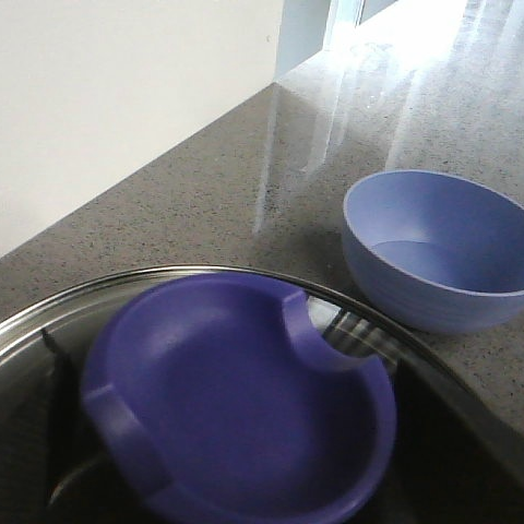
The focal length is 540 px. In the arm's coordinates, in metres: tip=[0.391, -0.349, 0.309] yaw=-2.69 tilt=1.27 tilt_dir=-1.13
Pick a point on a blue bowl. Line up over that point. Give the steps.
Blue bowl: pixel (448, 255)
Going straight down, the gripper lands at: (236, 393)
Error right in the picture ≈ 0.189 m
Error up in the picture ≈ 0.278 m
Picture right, in the arm's axes = (cos(yaw), sin(yaw)) = (cos(-2.69), sin(-2.69)) = (-0.900, -0.436)
Picture up, in the arm's axes = (-sin(yaw), cos(yaw)) = (0.436, -0.900)
Move = error right × picture right + error up × picture up = 0.189 × (-0.900, -0.436) + 0.278 × (0.436, -0.900) = (-0.049, -0.333) m
New position = tip + move = (0.391, -0.349) + (-0.049, -0.333) = (0.342, -0.682) m
Length of the move = √((-0.049)² + (-0.333)²) = 0.337 m
Lined up before moving (within 0.02 m)? 0.337 ≥ 0.02, so no
